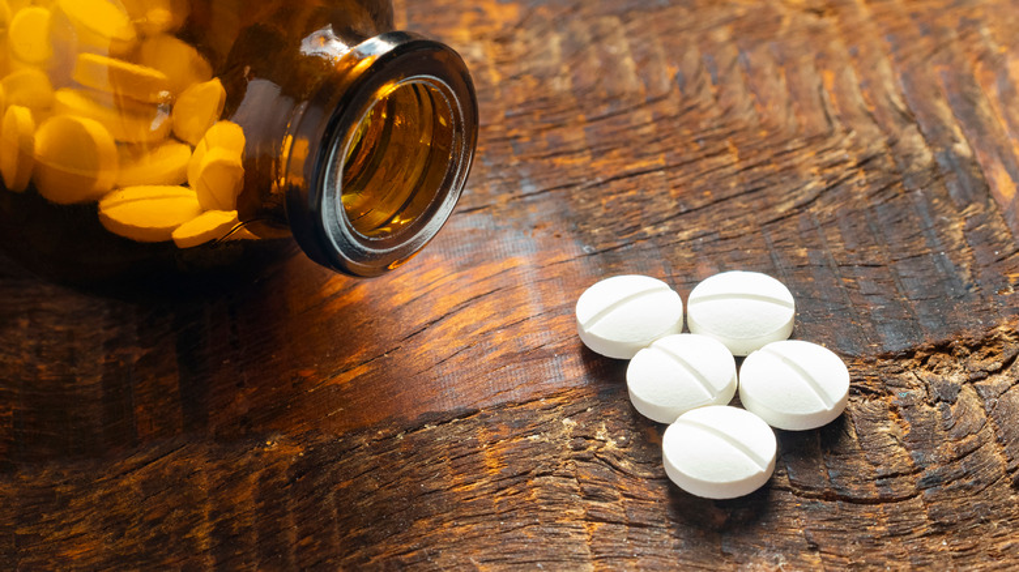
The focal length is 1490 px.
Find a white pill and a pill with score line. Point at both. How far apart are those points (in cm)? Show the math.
White pill: pixel (681, 376), depth ≈ 13.6 cm
Pill with score line: pixel (627, 315), depth ≈ 14.1 cm
Difference across the image ≈ 0.7 cm
Depth difference = 14.1 - 13.6 = 0.5 cm
Total distance = √(difference across the image² + depth difference²) = √(0.7² + 0.5²) = 0.9 cm
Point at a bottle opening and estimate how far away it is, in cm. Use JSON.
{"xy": [383, 154], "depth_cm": 14.4}
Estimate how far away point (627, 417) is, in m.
0.138
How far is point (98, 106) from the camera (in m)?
0.127
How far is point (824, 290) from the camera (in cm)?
14.7
